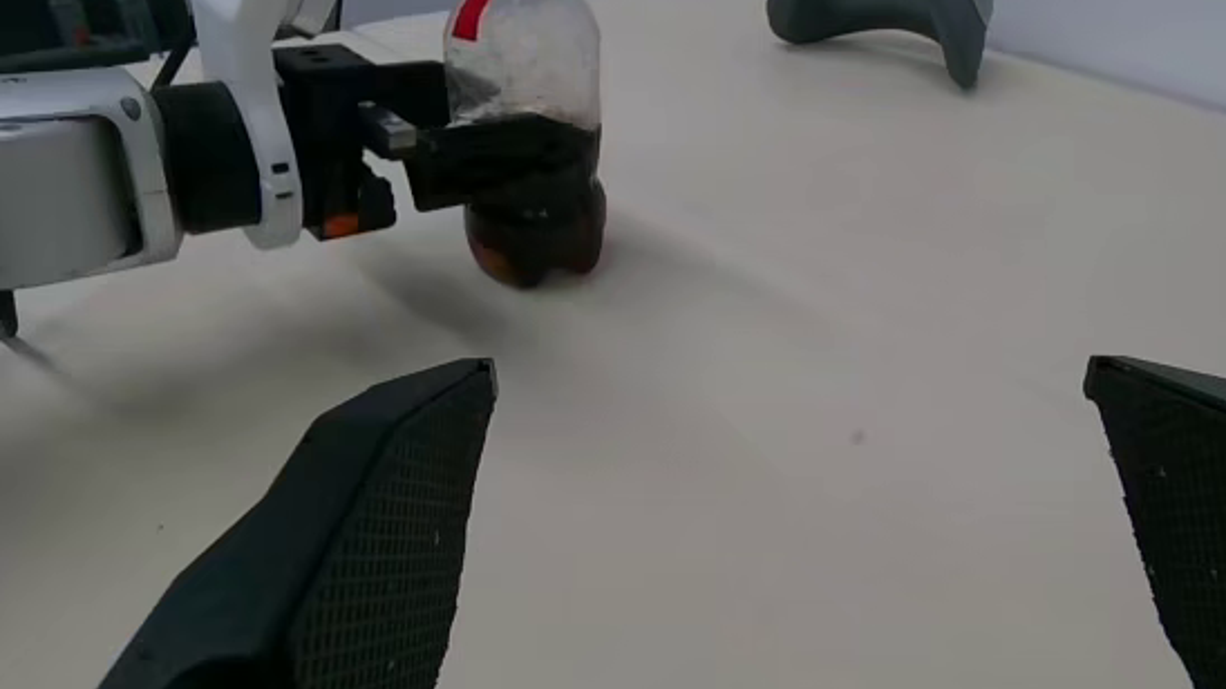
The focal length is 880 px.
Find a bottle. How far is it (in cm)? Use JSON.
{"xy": [524, 39], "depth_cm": 32.3}
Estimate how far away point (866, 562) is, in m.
0.274
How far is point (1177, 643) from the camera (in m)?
0.085
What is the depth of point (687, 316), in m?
0.390
